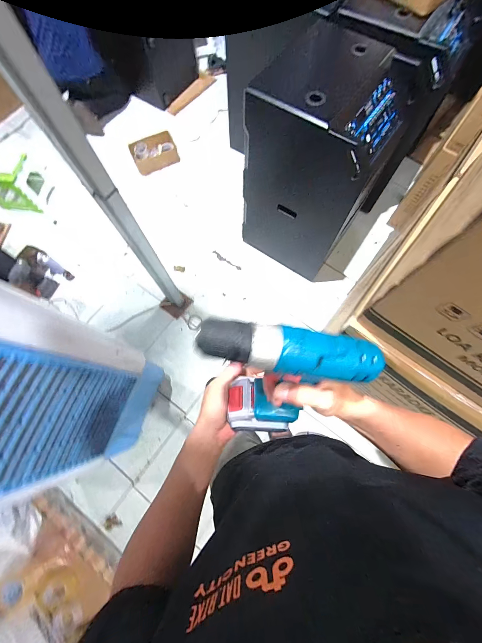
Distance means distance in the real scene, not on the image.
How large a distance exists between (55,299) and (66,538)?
1.234 meters

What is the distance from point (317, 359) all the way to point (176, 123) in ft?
7.853

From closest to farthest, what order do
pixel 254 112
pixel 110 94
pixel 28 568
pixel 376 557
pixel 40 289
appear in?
pixel 376 557, pixel 254 112, pixel 28 568, pixel 40 289, pixel 110 94

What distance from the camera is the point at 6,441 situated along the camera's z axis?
0.497 meters

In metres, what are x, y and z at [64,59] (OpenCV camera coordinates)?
(-1.095, -1.625, 1.647)

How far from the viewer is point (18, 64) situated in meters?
0.463

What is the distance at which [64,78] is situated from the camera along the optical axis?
170.2 cm

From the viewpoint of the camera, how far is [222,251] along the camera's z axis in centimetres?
170.0

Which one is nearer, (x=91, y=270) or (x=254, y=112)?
(x=254, y=112)

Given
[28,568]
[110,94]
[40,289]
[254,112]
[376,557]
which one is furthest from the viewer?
[110,94]

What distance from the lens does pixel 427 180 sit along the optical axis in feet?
4.508

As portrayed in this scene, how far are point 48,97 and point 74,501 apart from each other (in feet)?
5.251

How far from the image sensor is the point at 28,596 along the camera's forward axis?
1.024 metres

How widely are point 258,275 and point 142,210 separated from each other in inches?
34.16

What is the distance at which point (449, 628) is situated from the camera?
16.4cm

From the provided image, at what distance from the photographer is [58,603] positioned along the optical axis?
3.456 feet

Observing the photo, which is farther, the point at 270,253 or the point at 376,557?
the point at 270,253

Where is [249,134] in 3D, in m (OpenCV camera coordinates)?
(0.032, -0.730, 1.034)

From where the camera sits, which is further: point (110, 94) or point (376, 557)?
point (110, 94)

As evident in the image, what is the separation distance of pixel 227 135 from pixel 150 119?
0.620m

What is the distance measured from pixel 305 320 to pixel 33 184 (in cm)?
194.2

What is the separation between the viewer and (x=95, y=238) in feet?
5.899

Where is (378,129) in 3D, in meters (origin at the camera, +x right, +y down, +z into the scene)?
(0.528, -0.736, 1.017)
